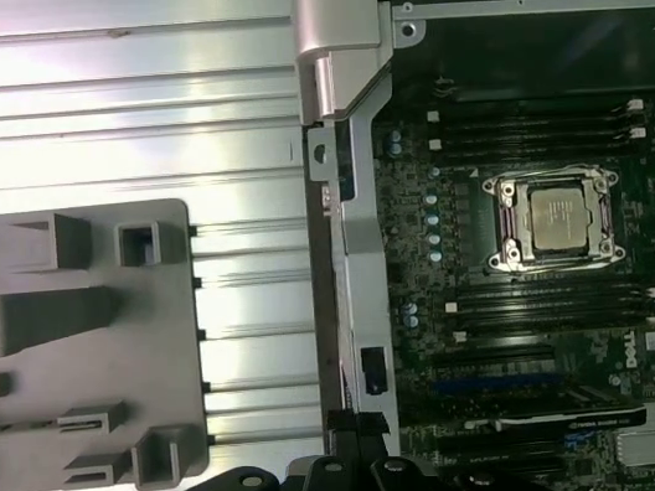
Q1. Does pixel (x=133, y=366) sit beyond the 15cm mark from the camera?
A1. Yes.

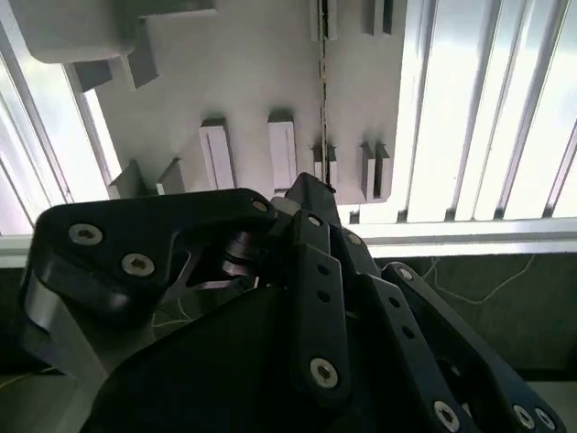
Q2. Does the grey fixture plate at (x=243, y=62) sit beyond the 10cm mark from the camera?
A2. Yes.

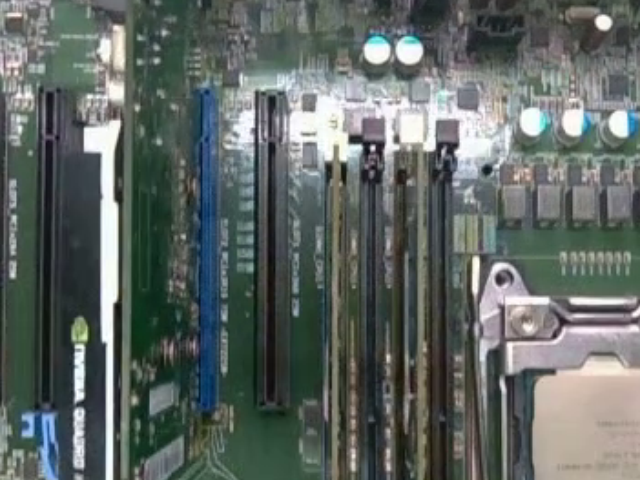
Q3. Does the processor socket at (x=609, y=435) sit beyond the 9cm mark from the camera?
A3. Yes.

